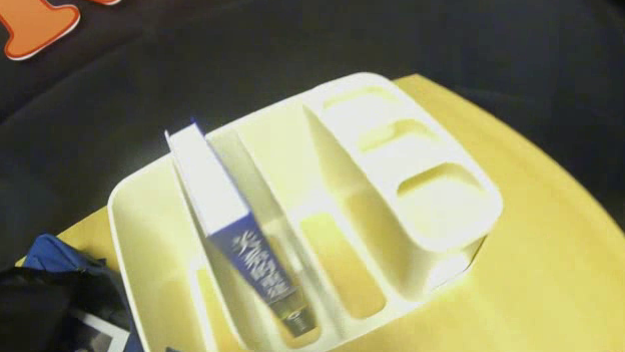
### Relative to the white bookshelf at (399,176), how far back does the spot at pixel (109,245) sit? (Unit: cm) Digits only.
19.2

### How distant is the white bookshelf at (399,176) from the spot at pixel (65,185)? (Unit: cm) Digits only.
55.6

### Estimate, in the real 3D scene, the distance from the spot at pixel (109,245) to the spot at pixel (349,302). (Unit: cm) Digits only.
43.5

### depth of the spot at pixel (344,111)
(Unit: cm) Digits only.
35.4

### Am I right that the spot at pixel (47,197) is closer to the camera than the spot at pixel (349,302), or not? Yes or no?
no

